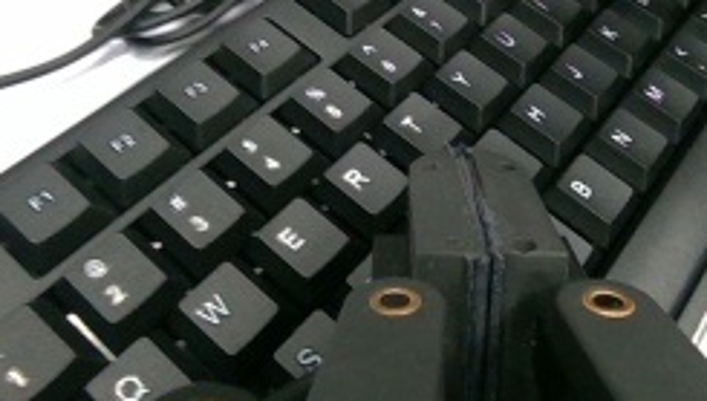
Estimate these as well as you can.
Between the black keyboard at [373, 76] and point [47, 347], what's closest to the camera? Answer: point [47, 347]
Looking at this photo, is point [477, 24] farther from the camera than point [88, 252]? Answer yes or no. Answer: Yes
Let me know whether point [266, 154] is farther from the camera than 30 cm. Answer yes or no. Answer: No
